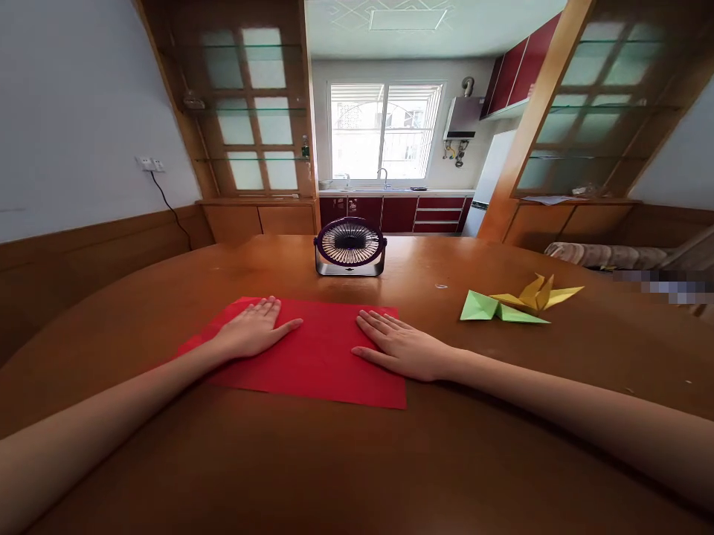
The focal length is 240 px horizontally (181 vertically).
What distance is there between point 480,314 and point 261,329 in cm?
35.1

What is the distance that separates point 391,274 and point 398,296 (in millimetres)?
124

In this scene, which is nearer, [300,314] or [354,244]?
[300,314]

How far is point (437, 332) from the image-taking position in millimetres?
373

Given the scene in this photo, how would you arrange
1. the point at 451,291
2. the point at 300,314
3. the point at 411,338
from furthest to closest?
the point at 451,291 > the point at 300,314 > the point at 411,338

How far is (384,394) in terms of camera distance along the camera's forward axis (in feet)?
0.86

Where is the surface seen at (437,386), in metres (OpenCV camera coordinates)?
(0.090, 0.180, 0.273)

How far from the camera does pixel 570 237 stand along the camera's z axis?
187.9 cm

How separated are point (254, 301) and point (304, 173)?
5.663 ft

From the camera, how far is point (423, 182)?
3478 mm

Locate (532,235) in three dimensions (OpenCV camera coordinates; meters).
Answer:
(1.292, -0.316, 1.842)

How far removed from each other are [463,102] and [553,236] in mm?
2535

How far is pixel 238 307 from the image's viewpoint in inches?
15.93

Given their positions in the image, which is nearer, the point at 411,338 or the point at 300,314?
the point at 411,338

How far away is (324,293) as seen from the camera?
1.597 ft

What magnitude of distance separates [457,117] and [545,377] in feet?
13.23

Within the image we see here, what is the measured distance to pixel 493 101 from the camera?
9.269 feet

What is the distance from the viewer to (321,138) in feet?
7.91

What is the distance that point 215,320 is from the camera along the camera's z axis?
0.38m

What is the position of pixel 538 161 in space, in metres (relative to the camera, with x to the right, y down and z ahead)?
(1.257, -0.982, 1.746)

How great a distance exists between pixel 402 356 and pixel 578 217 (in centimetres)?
232.2

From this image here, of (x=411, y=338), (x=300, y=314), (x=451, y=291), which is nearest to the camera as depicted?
(x=411, y=338)

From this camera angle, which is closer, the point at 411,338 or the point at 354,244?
the point at 411,338
